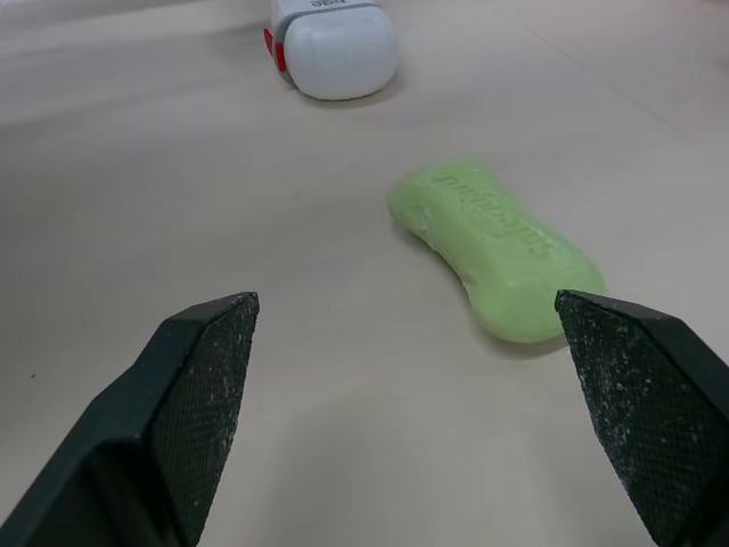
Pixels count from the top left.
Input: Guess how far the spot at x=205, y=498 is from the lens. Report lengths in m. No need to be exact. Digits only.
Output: 0.07
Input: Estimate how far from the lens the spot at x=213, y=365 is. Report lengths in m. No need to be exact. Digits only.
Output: 0.08
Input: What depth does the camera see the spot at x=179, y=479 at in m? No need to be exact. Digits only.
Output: 0.06
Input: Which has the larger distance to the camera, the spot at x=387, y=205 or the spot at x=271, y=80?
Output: spot at x=271, y=80
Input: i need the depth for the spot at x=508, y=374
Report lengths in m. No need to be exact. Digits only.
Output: 0.15
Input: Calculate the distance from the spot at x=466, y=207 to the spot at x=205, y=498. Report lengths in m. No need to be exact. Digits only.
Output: 0.13
